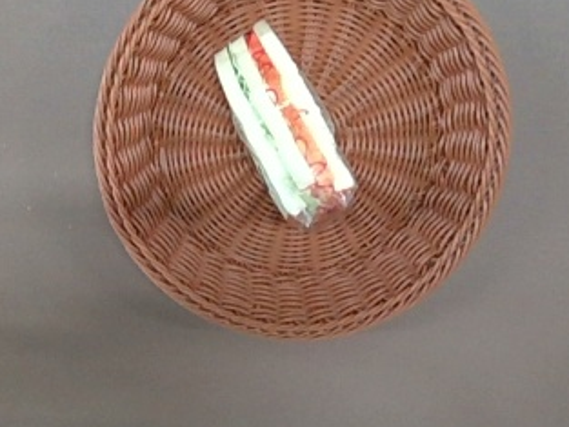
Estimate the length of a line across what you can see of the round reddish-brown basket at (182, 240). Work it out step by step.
Actual span ≈ 28.9 cm
Edge pixels: (95, 129), (509, 129)
Span in pixels = 509 - 95 = 414 px
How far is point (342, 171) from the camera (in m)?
0.44
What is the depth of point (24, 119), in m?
0.55
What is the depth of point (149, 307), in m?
0.59
